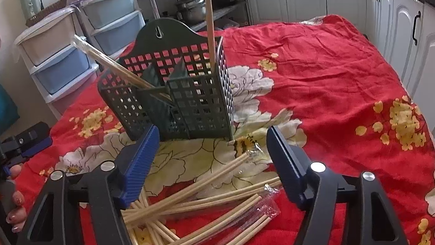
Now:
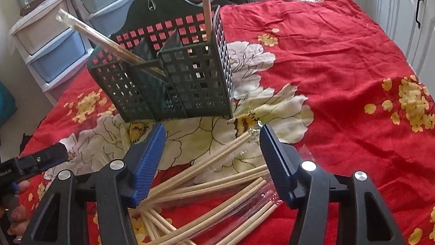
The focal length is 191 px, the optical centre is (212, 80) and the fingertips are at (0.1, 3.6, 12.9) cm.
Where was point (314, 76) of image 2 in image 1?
[309, 101]
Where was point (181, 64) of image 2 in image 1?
[186, 91]
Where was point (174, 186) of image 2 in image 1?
[178, 200]
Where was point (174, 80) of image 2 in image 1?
[179, 105]
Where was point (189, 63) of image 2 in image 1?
[194, 90]
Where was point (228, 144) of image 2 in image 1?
[228, 163]
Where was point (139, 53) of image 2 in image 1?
[147, 77]
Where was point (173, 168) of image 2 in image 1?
[177, 184]
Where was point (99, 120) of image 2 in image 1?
[106, 137]
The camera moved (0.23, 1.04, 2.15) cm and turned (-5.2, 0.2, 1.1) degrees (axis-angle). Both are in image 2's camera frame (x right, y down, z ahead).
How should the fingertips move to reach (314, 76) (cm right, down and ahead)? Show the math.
Match in image 1: (309, 101)
Lens distortion: too large to triangulate
Depth by eye ≈ 24.3 cm
Right of the camera ≈ 14.3 cm
Down from the camera ≈ -0.5 cm
From the fingertips = (right, down, depth) − fingertips = (14.3, -0.5, 24.3) − (0.1, 3.6, 12.9) = (14.2, -4.1, 11.4) cm
Between the fingers? no
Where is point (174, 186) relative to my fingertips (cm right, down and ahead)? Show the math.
Match in image 1: (178, 200)
Lens distortion: too large to triangulate
Depth by eye ≈ 16.4 cm
Right of the camera ≈ -3.8 cm
Down from the camera ≈ 10.3 cm
From the fingertips = (right, down, depth) − fingertips = (-3.8, 10.3, 16.4) − (0.1, 3.6, 12.9) = (-3.9, 6.7, 3.5) cm
Between the fingers? no
